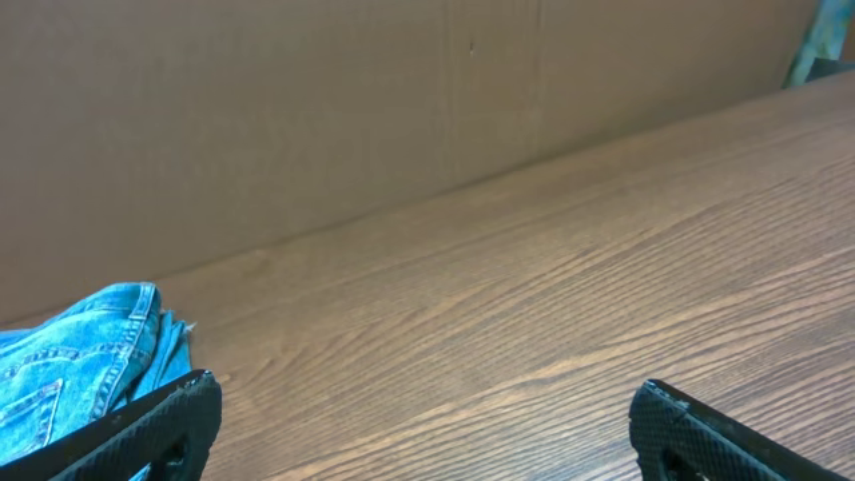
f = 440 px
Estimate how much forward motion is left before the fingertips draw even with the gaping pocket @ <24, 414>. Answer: 15.4 centimetres from the fingertips.
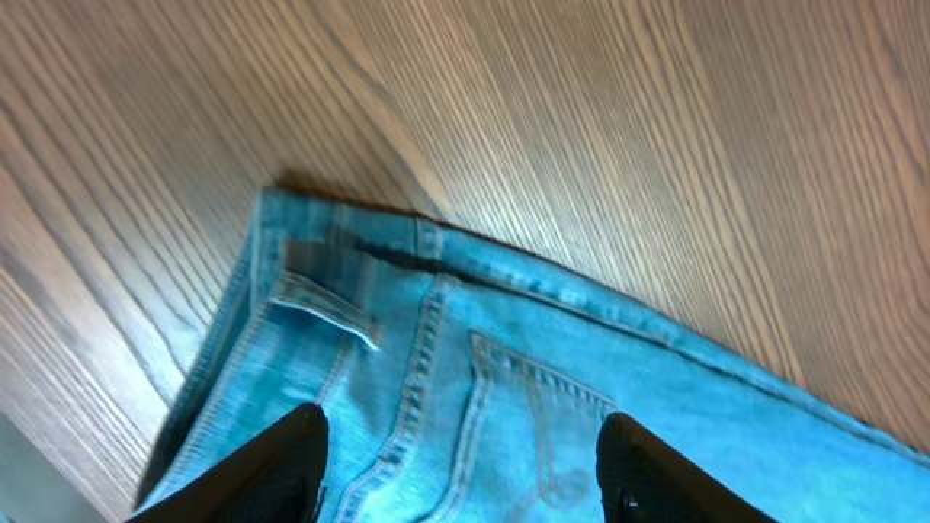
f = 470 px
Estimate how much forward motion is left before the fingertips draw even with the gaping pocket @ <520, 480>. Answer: 13.6 centimetres from the fingertips.
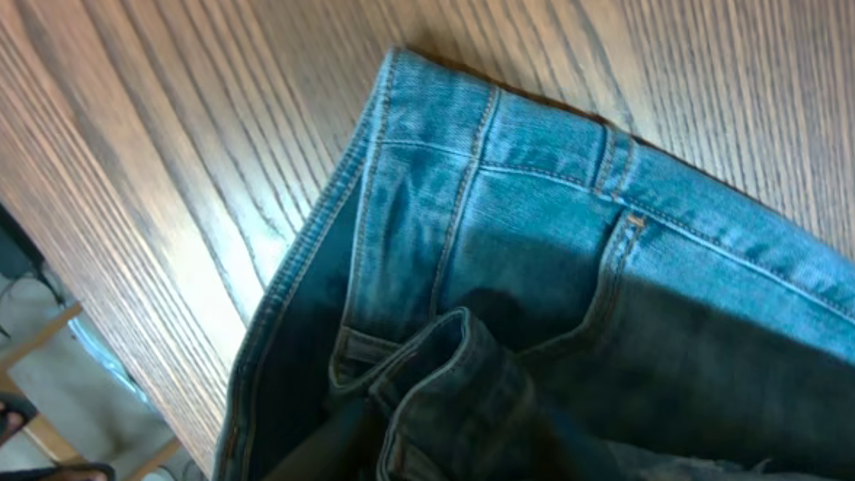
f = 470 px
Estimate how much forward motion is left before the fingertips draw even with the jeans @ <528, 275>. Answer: 9.3 centimetres from the fingertips.
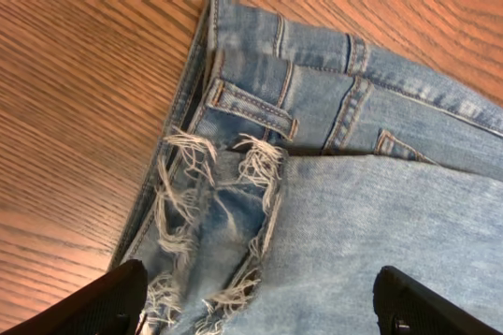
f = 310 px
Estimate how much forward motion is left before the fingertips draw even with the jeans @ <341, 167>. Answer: 11.1 centimetres from the fingertips.
